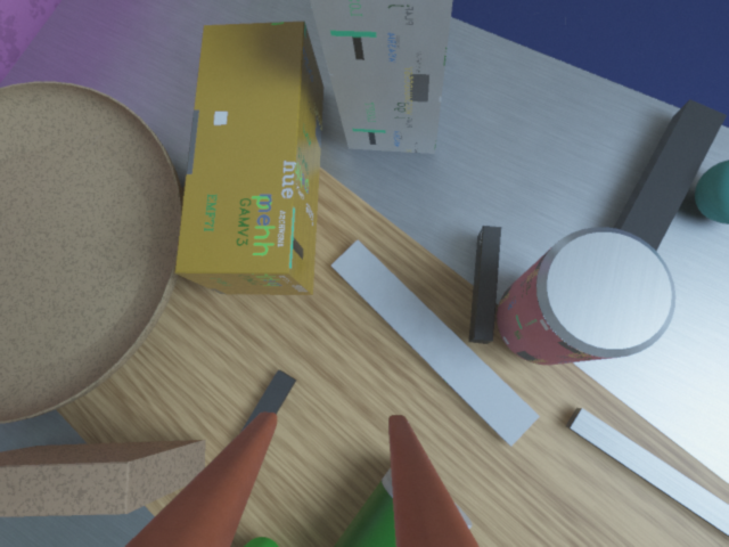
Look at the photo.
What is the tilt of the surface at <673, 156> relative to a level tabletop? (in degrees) about 0°
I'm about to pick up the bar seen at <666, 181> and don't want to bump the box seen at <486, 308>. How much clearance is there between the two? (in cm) about 6.9 centimetres
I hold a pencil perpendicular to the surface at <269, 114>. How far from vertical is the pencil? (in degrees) about 0°
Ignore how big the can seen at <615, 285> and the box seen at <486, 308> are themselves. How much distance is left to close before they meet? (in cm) about 0.5 centimetres
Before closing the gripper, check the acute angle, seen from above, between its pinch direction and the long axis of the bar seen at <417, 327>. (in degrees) about 45°
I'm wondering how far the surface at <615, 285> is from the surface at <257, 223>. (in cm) about 20.6 centimetres
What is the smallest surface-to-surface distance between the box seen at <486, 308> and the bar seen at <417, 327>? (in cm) about 0.4 centimetres
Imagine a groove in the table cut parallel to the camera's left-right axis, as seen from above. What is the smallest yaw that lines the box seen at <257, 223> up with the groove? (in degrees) about 88°
